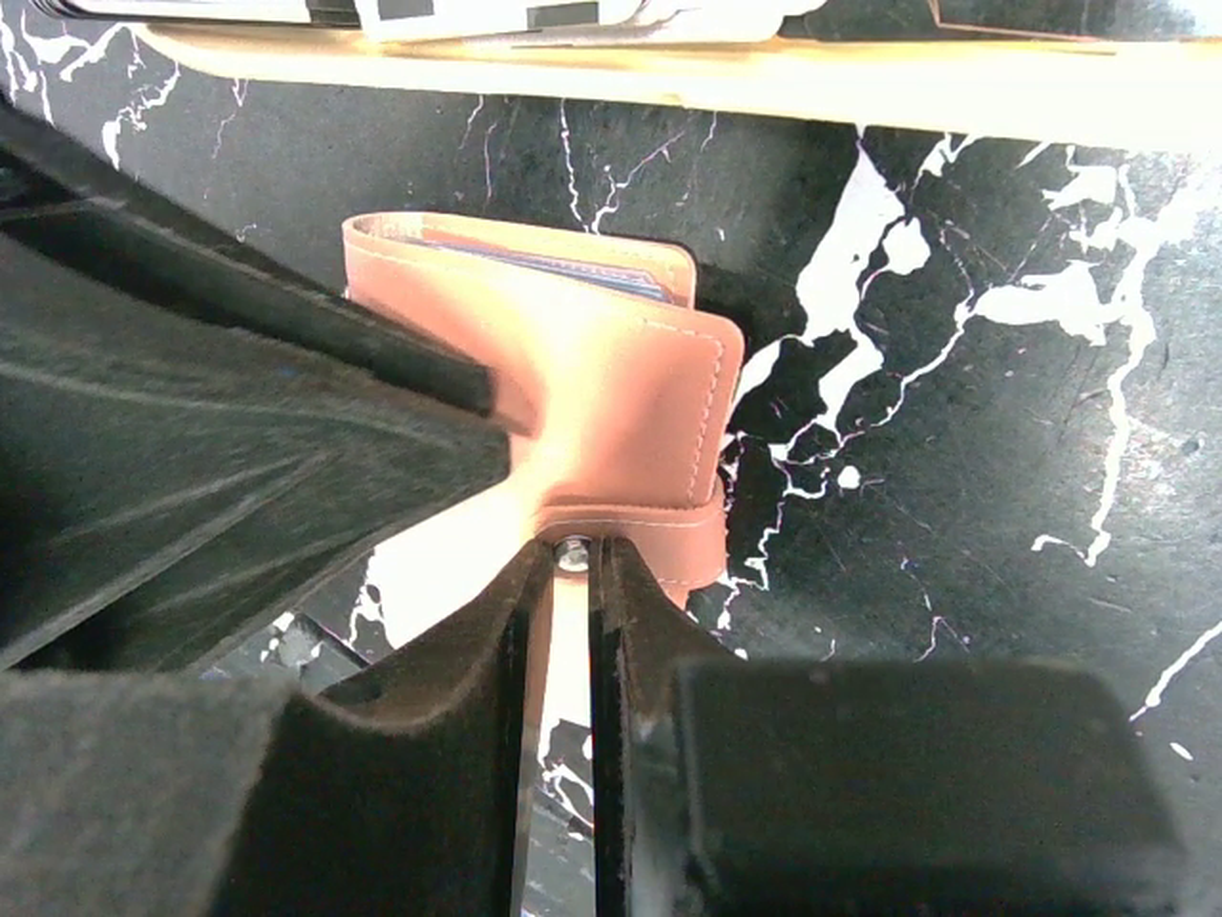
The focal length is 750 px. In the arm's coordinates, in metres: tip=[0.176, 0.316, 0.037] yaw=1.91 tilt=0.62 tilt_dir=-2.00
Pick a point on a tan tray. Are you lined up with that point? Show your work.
Tan tray: pixel (1135, 96)
Spot straight below the gripper: (571, 550)
Gap right in the image: about 0.071 m
Gap up in the image: about 0.082 m
Image right, in the arm's axes = (cos(yaw), sin(yaw)) = (cos(1.91), sin(1.91)) = (-0.333, 0.943)
Image up, in the arm's axes = (-sin(yaw), cos(yaw)) = (-0.943, -0.333)
Move = gap right * image right + gap up * image up = 0.071 * (-0.333, 0.943) + 0.082 * (-0.943, -0.333) = (-0.101, 0.040) m
Goal = tip + move = (0.176, 0.316) + (-0.101, 0.040) = (0.075, 0.356) m
Length of the move = sqrt((-0.101)^2 + 0.040^2) = 0.109 m
Lined up (within 0.02 m)? 0.109 >= 0.02, so no
